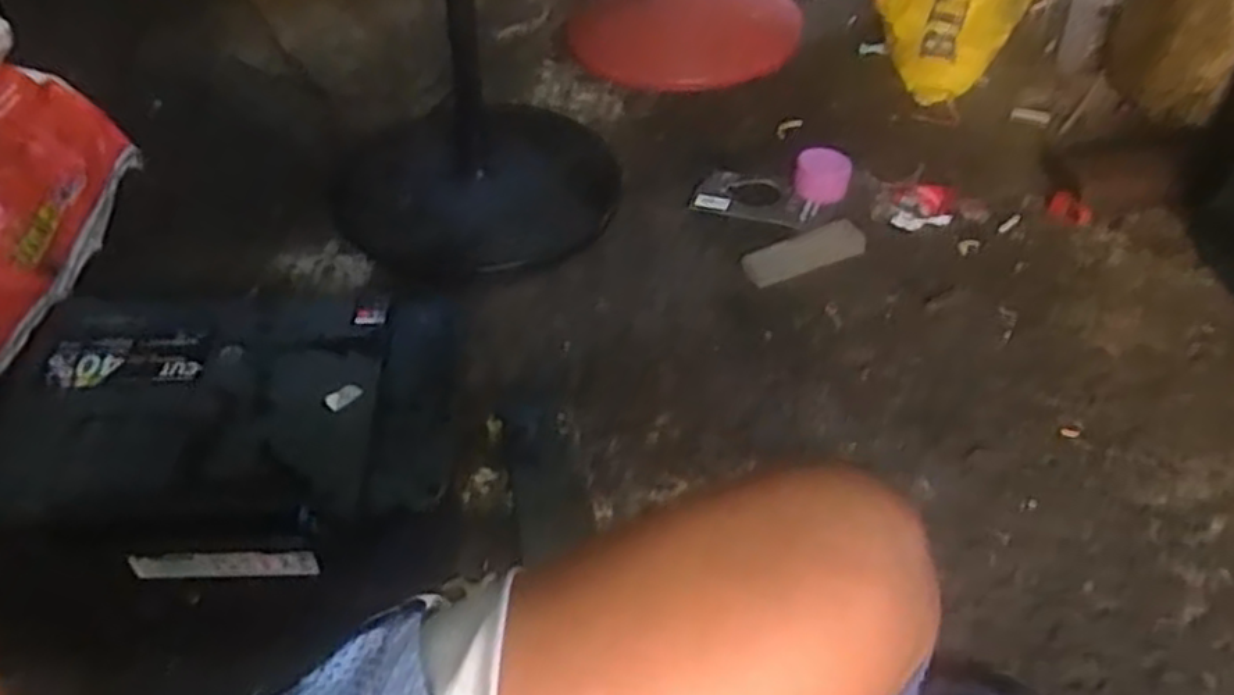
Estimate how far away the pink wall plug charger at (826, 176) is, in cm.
130.7
